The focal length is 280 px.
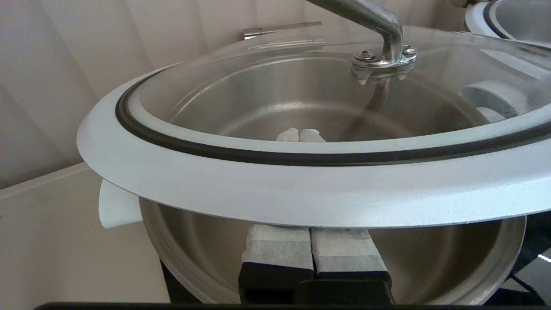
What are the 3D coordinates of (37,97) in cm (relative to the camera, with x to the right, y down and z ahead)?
(-29.3, -7.6, 34.5)

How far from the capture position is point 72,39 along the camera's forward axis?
12.81 inches

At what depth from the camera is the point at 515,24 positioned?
18.09 inches

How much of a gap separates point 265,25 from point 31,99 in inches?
12.52

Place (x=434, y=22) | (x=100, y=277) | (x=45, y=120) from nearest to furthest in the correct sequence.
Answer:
(x=100, y=277) → (x=45, y=120) → (x=434, y=22)

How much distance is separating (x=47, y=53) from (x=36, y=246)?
22.2 cm

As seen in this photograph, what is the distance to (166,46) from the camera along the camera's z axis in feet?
1.231

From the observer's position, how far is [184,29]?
372mm

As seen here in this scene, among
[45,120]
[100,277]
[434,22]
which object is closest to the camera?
[100,277]

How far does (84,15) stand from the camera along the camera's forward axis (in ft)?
1.039

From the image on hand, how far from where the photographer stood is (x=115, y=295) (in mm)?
283

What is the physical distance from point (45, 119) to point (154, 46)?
16.9cm

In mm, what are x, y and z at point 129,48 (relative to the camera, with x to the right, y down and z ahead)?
(-186, -141, 357)

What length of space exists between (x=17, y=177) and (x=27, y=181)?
3.8cm

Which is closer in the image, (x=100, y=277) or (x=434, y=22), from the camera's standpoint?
(x=100, y=277)

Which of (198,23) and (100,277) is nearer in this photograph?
(100,277)

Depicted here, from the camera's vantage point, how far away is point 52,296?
11.24 inches

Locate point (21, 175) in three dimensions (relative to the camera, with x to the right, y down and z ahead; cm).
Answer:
(-35.6, 2.2, 39.4)

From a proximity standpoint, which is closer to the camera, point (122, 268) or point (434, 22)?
point (122, 268)

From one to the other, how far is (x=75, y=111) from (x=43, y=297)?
0.735 feet

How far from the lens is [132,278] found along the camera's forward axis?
11.60 inches

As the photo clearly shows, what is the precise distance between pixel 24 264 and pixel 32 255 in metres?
0.010

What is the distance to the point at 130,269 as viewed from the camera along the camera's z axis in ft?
0.989
